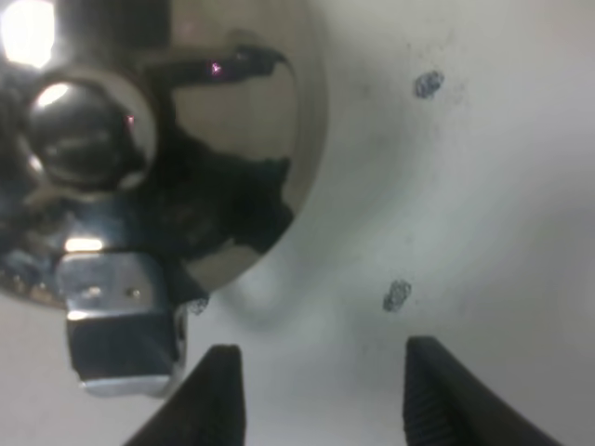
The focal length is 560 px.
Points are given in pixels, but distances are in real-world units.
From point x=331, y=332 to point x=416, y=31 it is 10.8 cm.
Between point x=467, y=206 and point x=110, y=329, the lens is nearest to point x=110, y=329.
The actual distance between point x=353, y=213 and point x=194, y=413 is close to 11.7 cm.
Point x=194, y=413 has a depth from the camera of 8.8 cm.
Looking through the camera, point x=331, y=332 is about 20.9 cm away.
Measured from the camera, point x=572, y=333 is 22.6 cm away.
